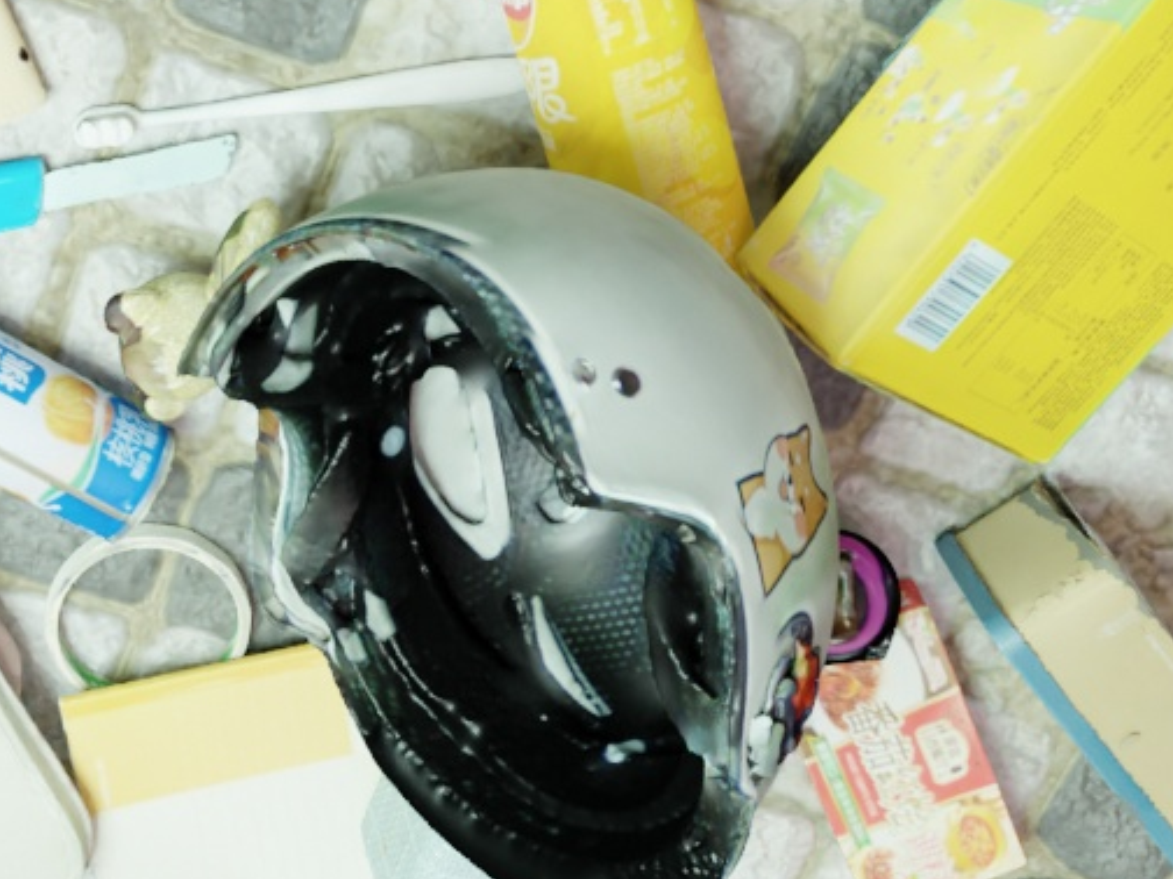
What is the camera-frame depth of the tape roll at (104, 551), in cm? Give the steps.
Edge pixels: (43, 629), (248, 586)
Actual size parallel to the image plane ≈ 8.8 cm
Apparent size = √((248 - 43)² + (629 - 586)²) = 209 px
Focal length ≈ 2140 px
Distance from the camera = focal length × actual size / apparent size = 2140 × 8.8 / 209 = 90.1 cm
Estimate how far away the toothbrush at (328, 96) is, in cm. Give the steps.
Edge pixels: (74, 130), (522, 73)
Actual size parallel to the image plane ≈ 17.1 cm
Apparent size = √((522 - 74)² + (130 - 73)²) = 452 px
Distance from the camera = focal length × actual size / apparent size = 2140 × 17.1 / 452 = 81.0 cm
